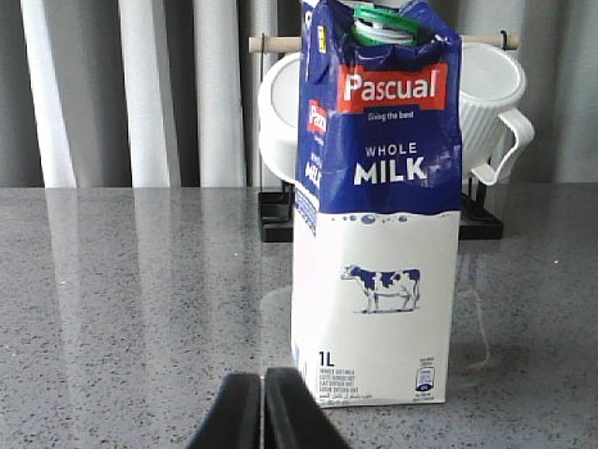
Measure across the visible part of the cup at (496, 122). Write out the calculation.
Real size ≈ 11.2 cm
Endpoints: (496, 48), (496, 181)
Size in pixels = 181 − 48 = 133 px
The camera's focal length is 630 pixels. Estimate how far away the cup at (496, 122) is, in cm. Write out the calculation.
Depth = focal length × real size ÷ size in pixels = 630 × 11.2 ÷ 133 = 53.1 cm
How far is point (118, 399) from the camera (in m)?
0.34
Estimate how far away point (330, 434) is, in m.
0.09
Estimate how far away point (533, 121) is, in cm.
79.5
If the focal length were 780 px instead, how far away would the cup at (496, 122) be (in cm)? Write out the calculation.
Depth = focal length × real size ÷ size in pixels = 780 × 11.2 ÷ 133 = 65.7 cm
